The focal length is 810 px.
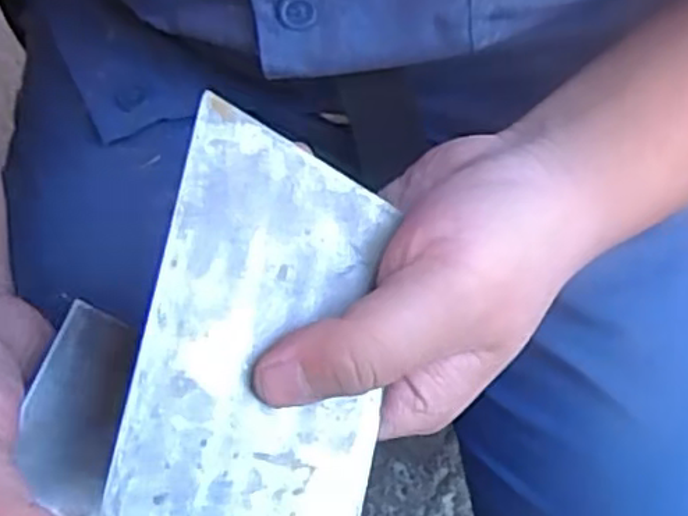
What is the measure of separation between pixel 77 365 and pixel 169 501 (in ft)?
0.217

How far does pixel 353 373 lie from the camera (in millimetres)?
223

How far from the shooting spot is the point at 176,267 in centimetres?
23.4

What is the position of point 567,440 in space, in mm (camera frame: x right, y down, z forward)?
(109, 89, 386)

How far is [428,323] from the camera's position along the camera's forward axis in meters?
0.224

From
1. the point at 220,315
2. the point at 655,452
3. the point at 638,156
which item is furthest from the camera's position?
the point at 655,452

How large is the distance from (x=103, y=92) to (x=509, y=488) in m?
0.283

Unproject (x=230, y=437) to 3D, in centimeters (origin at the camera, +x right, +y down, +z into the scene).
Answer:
(-3.3, 5.2, 23.5)

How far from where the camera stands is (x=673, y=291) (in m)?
0.383

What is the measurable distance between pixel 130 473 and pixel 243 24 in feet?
0.656

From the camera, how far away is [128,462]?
0.225 meters

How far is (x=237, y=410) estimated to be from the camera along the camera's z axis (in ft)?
0.774

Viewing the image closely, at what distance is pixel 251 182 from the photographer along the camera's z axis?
244 millimetres

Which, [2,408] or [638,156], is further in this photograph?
[638,156]

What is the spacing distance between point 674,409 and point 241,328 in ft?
0.749

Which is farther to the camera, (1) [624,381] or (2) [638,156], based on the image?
(1) [624,381]

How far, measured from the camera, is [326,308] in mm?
248

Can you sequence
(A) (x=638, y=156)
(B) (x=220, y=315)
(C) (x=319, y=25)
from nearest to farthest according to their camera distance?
(B) (x=220, y=315) < (A) (x=638, y=156) < (C) (x=319, y=25)

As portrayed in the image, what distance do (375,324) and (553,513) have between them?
8.79 inches

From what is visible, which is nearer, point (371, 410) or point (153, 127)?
point (371, 410)

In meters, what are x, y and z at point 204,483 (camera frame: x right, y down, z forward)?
(-0.040, 0.064, 0.231)

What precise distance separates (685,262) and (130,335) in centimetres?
26.3

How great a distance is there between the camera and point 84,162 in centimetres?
37.5
